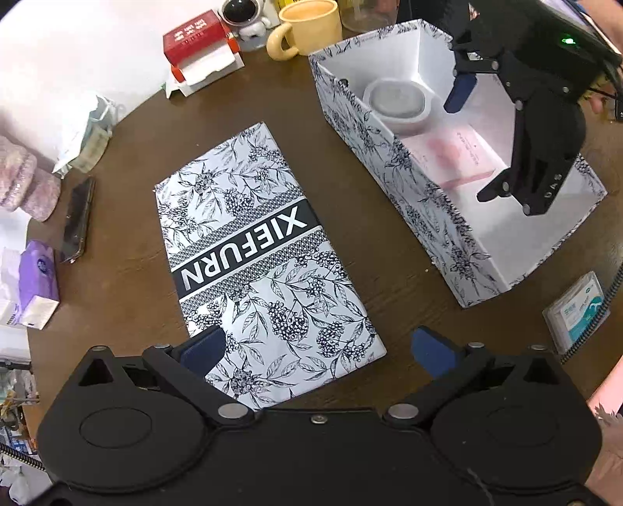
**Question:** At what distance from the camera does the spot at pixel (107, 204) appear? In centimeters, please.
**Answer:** The estimated depth of the spot at pixel (107, 204) from the camera is 38.1 cm.

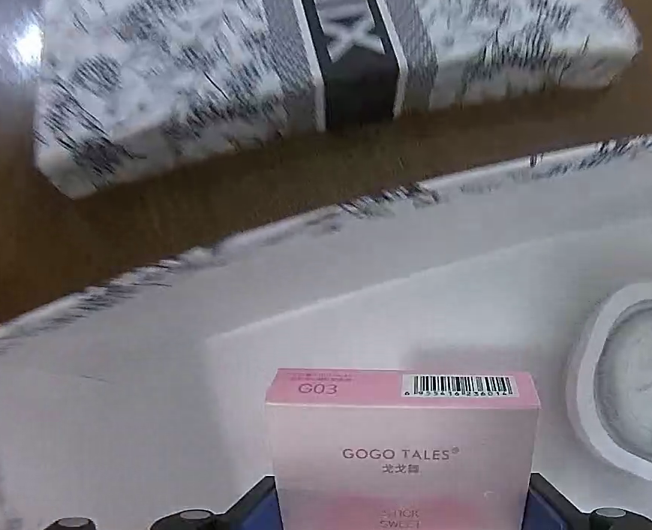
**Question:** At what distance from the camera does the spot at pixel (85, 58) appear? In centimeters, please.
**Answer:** The estimated depth of the spot at pixel (85, 58) from the camera is 22.8 cm.

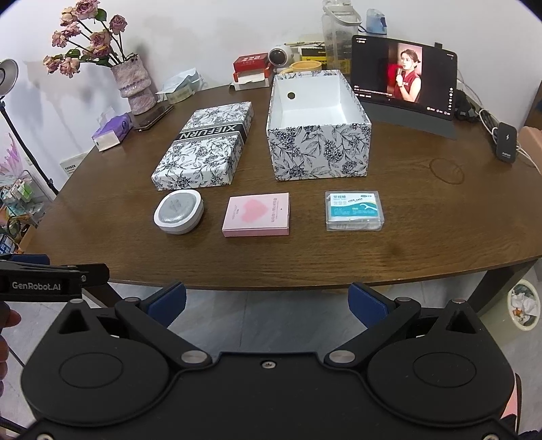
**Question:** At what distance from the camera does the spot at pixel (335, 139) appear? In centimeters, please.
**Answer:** The estimated depth of the spot at pixel (335, 139) from the camera is 35.3 cm.

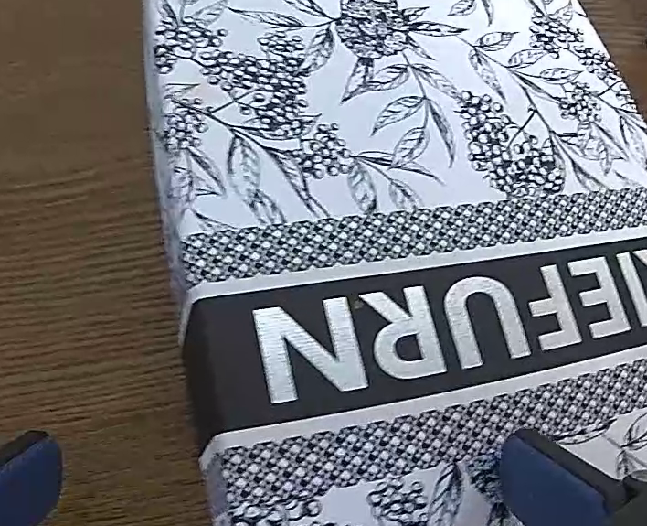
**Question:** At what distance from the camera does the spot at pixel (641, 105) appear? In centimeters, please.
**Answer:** The estimated depth of the spot at pixel (641, 105) from the camera is 28.8 cm.

